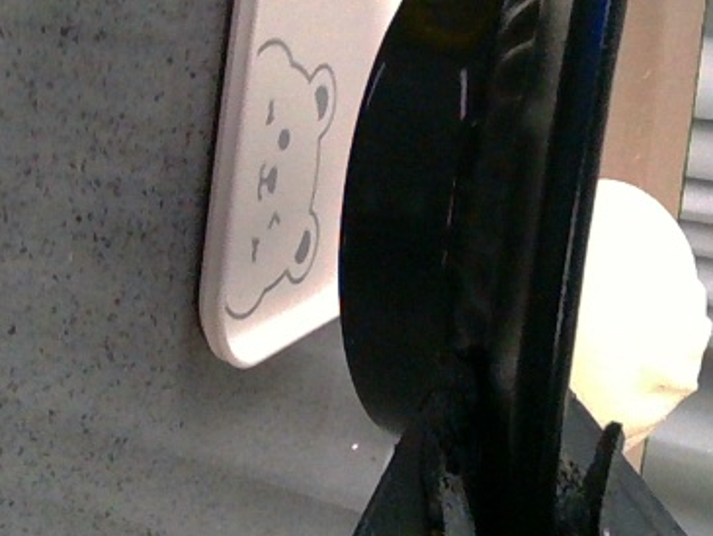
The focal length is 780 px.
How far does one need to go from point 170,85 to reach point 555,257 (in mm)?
202

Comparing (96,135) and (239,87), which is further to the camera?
(239,87)

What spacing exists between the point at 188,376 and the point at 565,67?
0.821 ft

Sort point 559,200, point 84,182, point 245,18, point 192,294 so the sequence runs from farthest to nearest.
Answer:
point 192,294 > point 245,18 > point 84,182 > point 559,200

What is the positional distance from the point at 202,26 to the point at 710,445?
0.469 meters

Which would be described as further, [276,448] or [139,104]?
[276,448]

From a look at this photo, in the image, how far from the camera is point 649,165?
22.0 cm

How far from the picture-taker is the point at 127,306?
0.251 meters

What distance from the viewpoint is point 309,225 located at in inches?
14.22

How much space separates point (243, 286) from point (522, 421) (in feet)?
0.810

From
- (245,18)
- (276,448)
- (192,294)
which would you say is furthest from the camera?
(276,448)

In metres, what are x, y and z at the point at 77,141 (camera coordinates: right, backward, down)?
(-0.075, -0.211, -0.034)

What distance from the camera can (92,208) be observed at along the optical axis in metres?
0.224

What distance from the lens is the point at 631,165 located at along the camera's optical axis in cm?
21.5

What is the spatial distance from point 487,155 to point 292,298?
27.7 cm

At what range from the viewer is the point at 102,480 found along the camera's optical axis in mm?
257

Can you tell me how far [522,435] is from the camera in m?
0.074

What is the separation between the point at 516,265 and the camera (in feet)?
0.248

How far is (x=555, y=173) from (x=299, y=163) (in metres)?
0.271

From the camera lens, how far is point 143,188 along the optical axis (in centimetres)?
24.5

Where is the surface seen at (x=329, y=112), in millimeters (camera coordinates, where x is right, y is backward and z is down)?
(-12, -352, -71)

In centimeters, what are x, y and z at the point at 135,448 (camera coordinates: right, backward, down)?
(-7.4, -27.4, 6.1)
